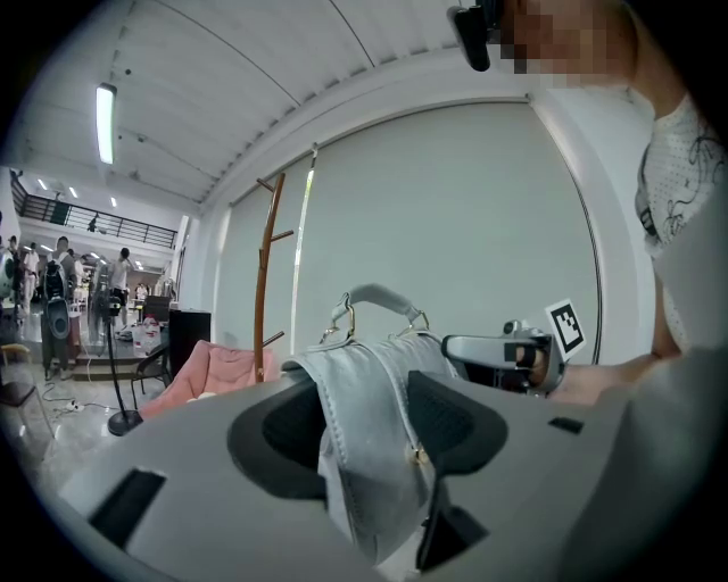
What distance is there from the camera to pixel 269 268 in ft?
4.437

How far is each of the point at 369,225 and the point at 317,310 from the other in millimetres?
605

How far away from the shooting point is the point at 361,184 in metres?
1.033

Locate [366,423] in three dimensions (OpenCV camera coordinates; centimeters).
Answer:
(0.1, 7.4, 8.0)

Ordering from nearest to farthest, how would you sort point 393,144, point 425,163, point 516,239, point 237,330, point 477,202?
point 516,239, point 477,202, point 425,163, point 393,144, point 237,330

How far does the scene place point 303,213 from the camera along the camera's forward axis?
1245 millimetres

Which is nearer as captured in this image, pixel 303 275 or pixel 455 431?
pixel 455 431

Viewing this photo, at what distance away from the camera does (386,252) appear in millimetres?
897

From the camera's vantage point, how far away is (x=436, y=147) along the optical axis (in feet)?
2.731

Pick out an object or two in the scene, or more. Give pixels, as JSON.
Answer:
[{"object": "curved top handle", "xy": [381, 298]}]

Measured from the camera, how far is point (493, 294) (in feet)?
2.138

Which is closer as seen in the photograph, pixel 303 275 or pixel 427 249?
pixel 427 249

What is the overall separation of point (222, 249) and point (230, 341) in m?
1.344

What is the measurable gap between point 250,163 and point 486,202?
2317 mm

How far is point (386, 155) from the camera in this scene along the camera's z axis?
98.1 centimetres

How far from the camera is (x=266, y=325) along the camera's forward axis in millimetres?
1277

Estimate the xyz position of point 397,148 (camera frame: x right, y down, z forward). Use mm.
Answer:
(215, -950, 949)

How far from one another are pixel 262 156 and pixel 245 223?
803 mm
